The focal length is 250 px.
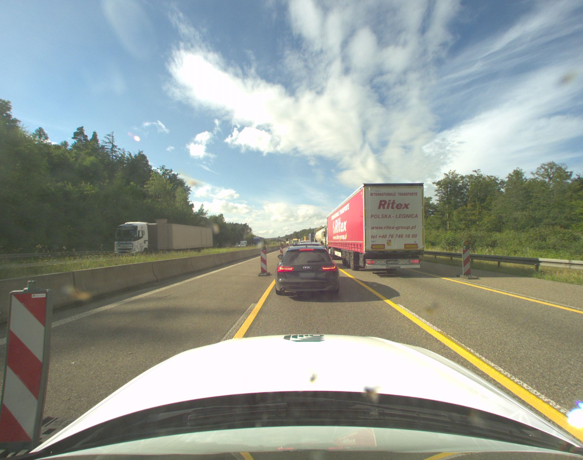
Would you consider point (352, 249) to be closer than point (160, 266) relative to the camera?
No

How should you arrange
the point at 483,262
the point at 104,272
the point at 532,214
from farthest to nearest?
1. the point at 532,214
2. the point at 483,262
3. the point at 104,272

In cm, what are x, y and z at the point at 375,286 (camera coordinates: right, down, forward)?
(281, 189, 811)

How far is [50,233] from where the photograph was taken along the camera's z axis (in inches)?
1126

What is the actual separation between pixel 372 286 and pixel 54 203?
3712 cm

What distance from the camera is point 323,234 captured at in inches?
1282

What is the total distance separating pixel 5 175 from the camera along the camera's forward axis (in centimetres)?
2306

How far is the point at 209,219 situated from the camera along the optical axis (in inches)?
3165

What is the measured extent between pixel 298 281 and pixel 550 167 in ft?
334

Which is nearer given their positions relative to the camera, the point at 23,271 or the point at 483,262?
the point at 23,271

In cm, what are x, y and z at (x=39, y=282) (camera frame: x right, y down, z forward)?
(-593, 123, 602)

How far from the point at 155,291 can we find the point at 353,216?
9.02 metres

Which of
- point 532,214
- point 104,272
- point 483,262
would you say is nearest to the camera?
point 104,272

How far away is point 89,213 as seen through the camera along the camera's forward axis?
114 ft

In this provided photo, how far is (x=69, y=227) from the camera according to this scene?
1285 inches

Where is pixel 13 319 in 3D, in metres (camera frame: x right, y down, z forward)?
(-5.73, 1.82, 5.24)

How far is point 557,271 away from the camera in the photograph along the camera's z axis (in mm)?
9080

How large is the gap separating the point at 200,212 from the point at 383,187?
2986 inches

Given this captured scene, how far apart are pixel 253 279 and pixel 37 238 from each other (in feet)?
97.3

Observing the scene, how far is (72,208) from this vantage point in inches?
1332

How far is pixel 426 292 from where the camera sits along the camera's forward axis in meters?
7.11

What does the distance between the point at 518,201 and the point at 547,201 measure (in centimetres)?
552

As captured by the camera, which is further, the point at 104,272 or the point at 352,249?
the point at 352,249
